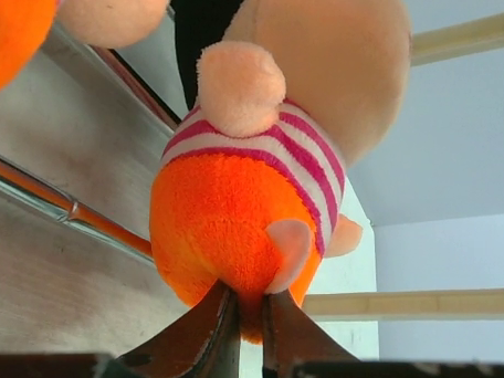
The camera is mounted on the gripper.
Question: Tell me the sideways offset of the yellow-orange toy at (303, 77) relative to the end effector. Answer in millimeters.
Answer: Best guess: 15 mm right.

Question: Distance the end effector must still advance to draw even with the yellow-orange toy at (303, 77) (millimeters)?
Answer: 51 mm ahead.

